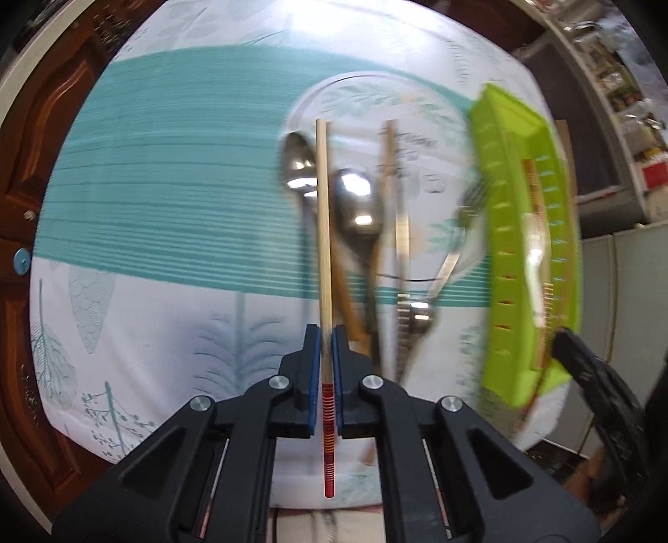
Prompt: What is the true 3D distance from the spot at pixel (487,303) to the spot at pixel (306,451)? In cm, please.
Response: 18.5 cm

Prompt: Distance of the spot at pixel (248,138) from the lens? In cm, please.
Response: 16.1 cm

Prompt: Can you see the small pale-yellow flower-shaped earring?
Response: no

